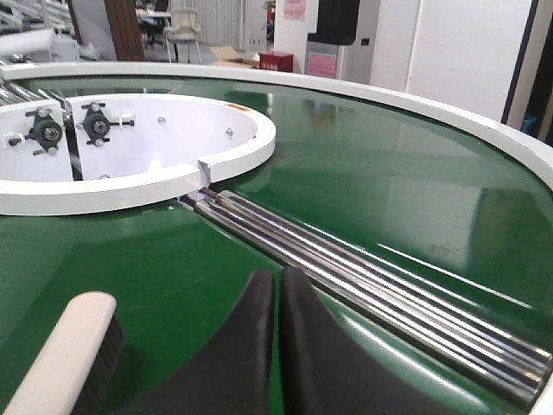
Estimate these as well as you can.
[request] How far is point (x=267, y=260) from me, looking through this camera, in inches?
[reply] 19.8 in
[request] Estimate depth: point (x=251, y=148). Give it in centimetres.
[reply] 75.8 cm
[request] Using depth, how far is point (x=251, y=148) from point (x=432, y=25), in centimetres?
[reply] 307.8 cm
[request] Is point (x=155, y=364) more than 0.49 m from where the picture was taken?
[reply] No
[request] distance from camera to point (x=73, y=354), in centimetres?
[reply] 28.8 cm
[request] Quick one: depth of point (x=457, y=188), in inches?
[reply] 28.8 in
